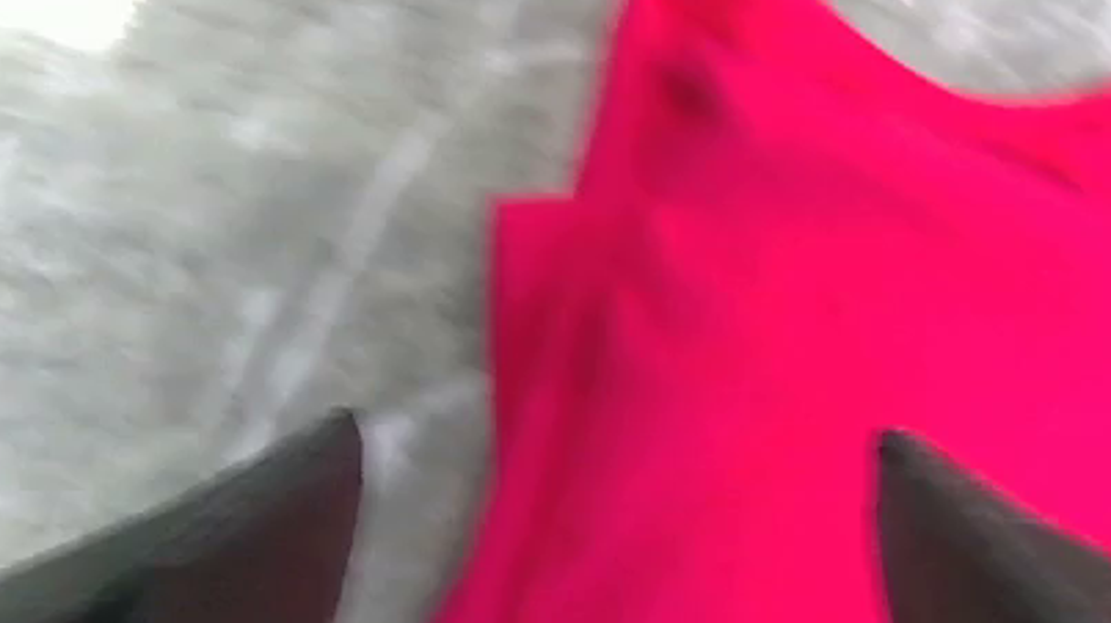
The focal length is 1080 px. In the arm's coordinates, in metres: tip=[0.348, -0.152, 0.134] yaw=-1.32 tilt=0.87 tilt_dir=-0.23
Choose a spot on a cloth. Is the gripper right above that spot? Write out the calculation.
Cloth: pixel (811, 252)
Going straight down, the gripper lands at: (393, 331)
Error right in the image ≈ 0.109 m
Error up in the image ≈ 0.018 m
Image right, in the arm's axes = (cos(yaw), sin(yaw)) = (cos(-1.32), sin(-1.32)) = (0.248, -0.969)
Image up, in the arm's axes = (-sin(yaw), cos(yaw)) = (0.969, 0.248)
Move = error right × image right + error up × image up = 0.109 × (0.248, -0.969) + 0.018 × (0.969, 0.248) = (0.044, -0.101) m
Goal = tip + move = (0.348, -0.152) + (0.044, -0.101) = (0.392, -0.253) m
Length of the move = √(0.044² + (-0.101)²) = 0.110 m
Lined up (within 0.02 m)? 0.110 ≥ 0.02, so no
